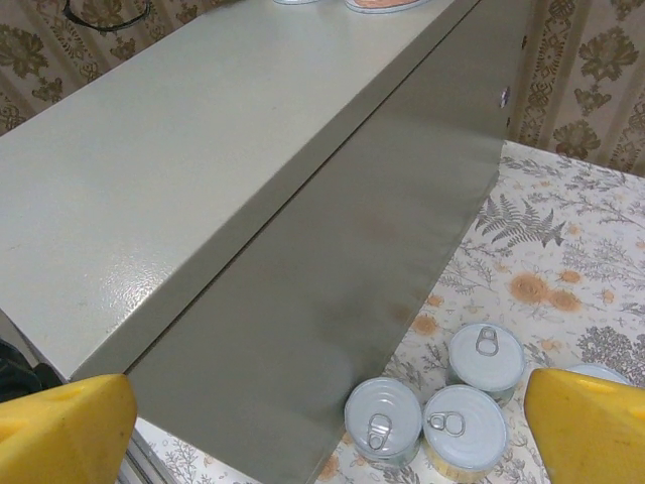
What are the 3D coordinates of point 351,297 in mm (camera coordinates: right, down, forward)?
(20, 44, 310)

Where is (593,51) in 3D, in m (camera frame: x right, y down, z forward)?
(0.367, -0.260, 0.533)

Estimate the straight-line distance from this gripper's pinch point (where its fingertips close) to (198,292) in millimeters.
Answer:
96

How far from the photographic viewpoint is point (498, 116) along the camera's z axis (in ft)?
1.610

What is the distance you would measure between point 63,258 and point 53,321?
34 mm

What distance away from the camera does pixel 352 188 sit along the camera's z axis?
24.8 centimetres

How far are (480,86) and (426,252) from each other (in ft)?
0.588

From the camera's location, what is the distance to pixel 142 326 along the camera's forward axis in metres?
0.152

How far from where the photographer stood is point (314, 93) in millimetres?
224

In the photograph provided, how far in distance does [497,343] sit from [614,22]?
1.442 ft

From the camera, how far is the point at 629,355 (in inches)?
16.94

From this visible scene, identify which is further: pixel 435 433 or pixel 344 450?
pixel 344 450

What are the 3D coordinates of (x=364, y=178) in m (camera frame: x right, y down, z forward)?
(0.025, -0.041, 0.257)

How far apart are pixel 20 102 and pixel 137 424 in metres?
0.507

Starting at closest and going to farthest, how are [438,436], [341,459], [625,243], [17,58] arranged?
[438,436]
[341,459]
[625,243]
[17,58]

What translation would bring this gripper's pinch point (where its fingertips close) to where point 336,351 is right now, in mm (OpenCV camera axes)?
(8, 55, 234)

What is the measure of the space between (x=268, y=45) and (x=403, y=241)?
198mm

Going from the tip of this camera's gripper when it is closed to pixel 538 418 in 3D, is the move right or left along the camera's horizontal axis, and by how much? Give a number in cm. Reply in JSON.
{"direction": "right", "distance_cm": 4.8}

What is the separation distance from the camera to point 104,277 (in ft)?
0.524

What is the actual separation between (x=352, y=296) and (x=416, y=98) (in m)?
0.155

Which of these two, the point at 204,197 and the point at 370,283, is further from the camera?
the point at 370,283

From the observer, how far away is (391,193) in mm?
302

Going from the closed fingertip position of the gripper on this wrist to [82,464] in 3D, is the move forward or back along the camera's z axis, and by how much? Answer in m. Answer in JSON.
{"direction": "back", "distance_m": 0.019}

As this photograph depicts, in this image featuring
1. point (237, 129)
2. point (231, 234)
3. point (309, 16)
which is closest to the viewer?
point (231, 234)

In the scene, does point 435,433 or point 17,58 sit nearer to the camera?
point 435,433

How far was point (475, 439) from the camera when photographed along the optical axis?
35.2cm

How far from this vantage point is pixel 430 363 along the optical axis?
1.525 feet
